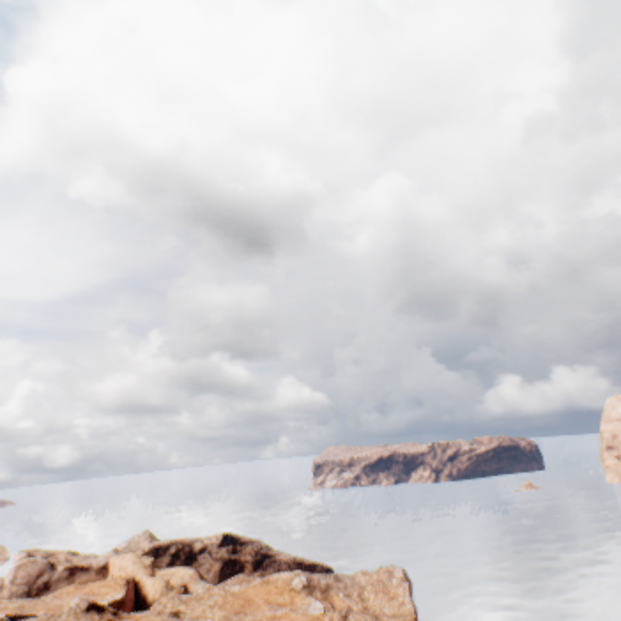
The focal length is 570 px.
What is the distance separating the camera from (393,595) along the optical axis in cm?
7149

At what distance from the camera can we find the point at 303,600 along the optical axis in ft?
185

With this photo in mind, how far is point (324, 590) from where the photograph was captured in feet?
243

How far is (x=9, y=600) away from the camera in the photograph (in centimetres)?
7878

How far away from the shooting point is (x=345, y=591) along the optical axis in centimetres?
7436

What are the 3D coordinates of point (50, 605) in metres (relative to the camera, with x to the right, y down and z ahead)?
(-31.81, 36.20, 73.92)

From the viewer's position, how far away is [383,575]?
76.8 m

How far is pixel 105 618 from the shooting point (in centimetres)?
5791

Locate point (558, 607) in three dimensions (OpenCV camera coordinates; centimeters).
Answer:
(3404, 4059, 8122)

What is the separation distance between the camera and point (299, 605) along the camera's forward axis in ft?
182

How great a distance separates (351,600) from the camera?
7235 centimetres
